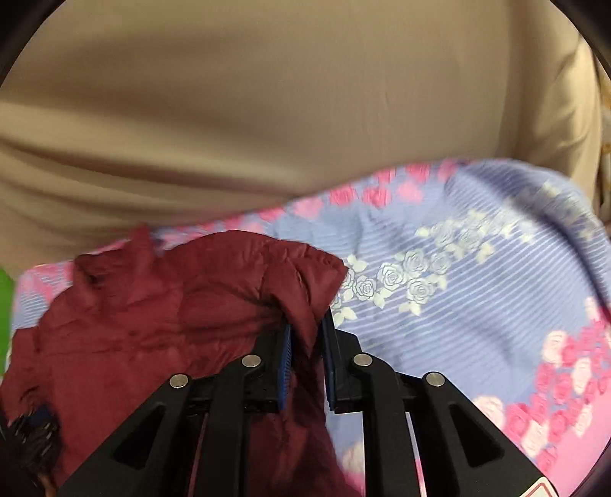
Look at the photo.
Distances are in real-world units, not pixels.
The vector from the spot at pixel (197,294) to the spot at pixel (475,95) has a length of 366 mm.
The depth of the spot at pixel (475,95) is 176 mm.
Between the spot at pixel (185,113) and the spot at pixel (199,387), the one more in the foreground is the spot at pixel (199,387).
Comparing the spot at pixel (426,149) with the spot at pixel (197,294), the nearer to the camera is the spot at pixel (197,294).
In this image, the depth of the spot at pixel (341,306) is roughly 189 mm.
